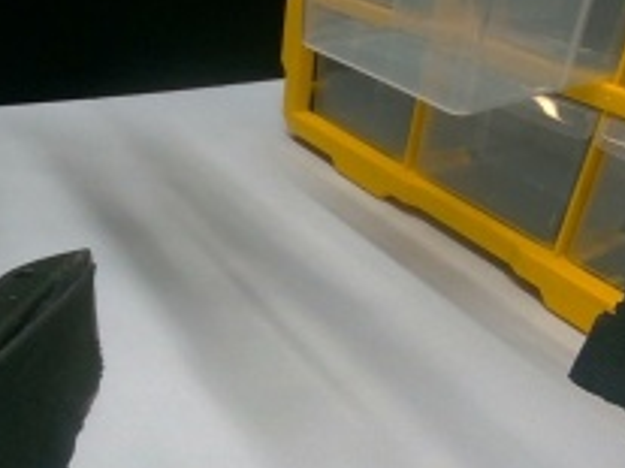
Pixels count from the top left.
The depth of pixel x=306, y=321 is 32.8 centimetres.
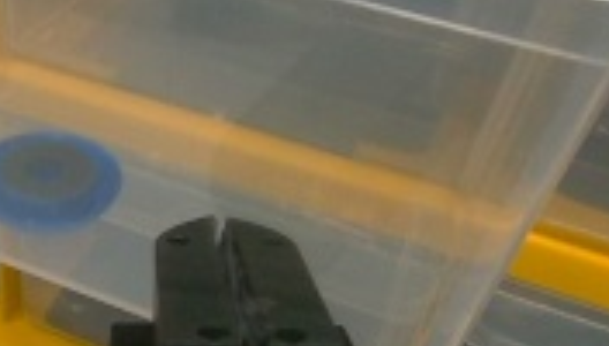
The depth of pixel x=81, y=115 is 12.7 centimetres.
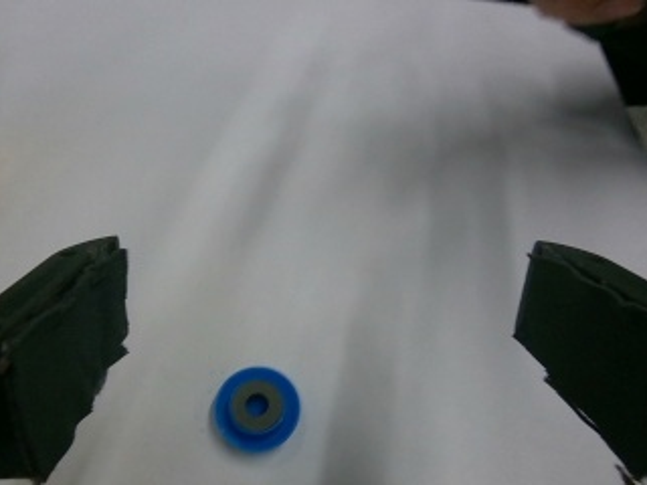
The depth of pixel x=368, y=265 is 19.9 centimetres.
